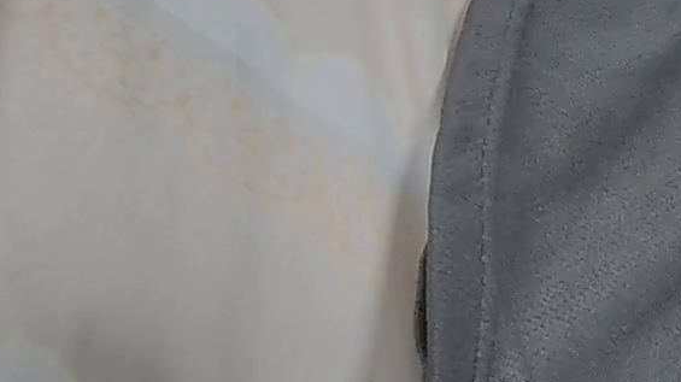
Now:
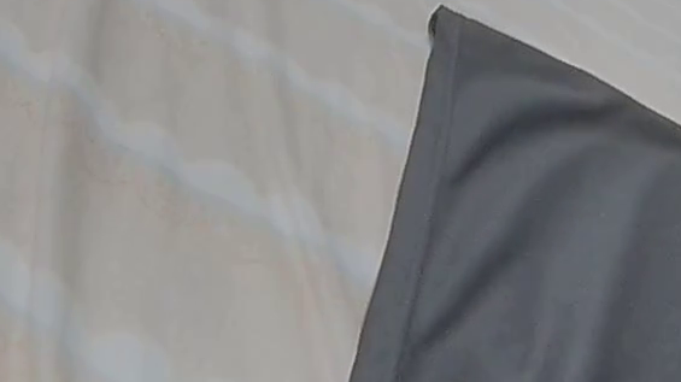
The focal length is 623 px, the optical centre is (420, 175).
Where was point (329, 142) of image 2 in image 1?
out of view
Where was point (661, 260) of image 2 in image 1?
out of view
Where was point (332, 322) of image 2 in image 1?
out of view
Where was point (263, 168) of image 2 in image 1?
out of view
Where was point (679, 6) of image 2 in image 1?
out of view
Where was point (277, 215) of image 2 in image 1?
out of view
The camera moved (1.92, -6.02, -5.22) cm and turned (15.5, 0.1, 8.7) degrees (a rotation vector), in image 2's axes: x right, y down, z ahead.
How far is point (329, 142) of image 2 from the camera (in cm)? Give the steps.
Same point in image 1: out of view, so can't triangulate
Depth by eye ≈ 26.0 cm
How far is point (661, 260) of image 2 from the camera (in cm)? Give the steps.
Same point in image 1: out of view, so can't triangulate
Depth by eye ≈ 29.2 cm
